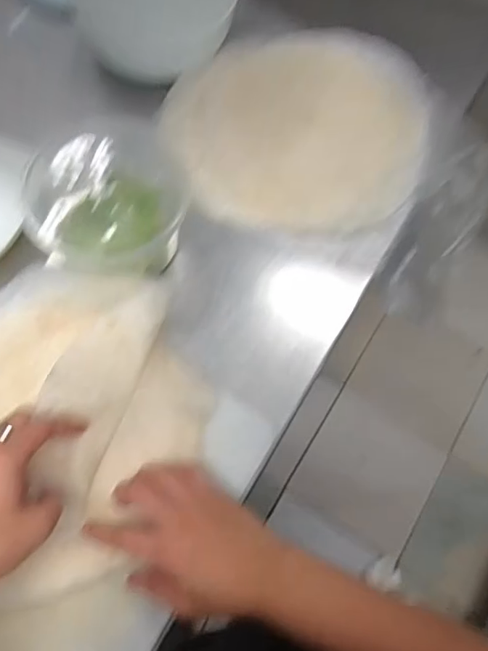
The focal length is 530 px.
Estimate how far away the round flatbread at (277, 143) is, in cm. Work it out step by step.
Edges: (157, 126), (429, 126)
Actual size: about 29.7 cm
Size in the image = 429 - 157 = 272 px
Depth = focal length * actual size / size in the image = 530 * 29.7 / 272 = 57.9 cm
